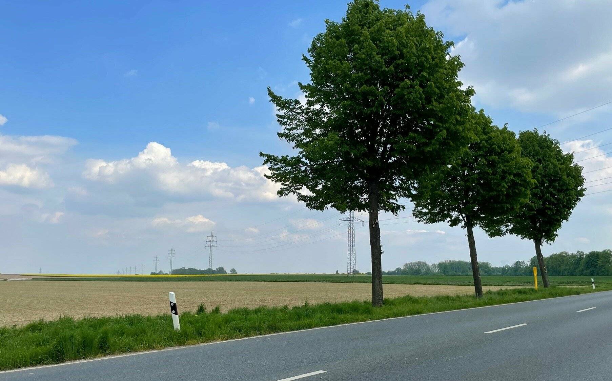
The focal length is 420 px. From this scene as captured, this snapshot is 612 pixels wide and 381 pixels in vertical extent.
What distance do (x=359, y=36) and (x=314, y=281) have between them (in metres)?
65.3

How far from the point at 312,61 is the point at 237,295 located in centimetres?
2269

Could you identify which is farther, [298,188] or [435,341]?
[298,188]

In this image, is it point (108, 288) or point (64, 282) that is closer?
point (108, 288)

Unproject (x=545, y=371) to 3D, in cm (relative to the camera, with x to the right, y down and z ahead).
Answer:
(346, 262, 613)

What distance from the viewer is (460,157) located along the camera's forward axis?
21.0m

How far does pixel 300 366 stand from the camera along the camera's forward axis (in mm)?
6367

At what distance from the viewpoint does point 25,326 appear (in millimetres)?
10453

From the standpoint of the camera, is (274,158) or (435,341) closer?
(435,341)

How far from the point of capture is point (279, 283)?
214 ft

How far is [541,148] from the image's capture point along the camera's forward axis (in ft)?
105

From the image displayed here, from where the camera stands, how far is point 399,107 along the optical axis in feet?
50.1

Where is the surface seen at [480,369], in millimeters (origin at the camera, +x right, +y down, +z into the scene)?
(2563, 2638, 6238)

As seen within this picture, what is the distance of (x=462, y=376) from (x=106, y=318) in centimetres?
978

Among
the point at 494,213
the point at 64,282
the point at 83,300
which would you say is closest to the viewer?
the point at 494,213

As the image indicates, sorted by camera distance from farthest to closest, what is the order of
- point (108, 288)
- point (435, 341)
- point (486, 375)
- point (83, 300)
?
point (108, 288), point (83, 300), point (435, 341), point (486, 375)

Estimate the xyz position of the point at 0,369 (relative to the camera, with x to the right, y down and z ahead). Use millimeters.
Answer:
(-4933, 2892, 6840)

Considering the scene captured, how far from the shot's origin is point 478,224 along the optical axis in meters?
25.1

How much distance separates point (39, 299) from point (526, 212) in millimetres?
35940

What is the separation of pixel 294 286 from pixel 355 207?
38.6 m

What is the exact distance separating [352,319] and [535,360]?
6.34m

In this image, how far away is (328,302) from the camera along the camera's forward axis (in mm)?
15711

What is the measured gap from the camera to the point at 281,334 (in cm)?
998
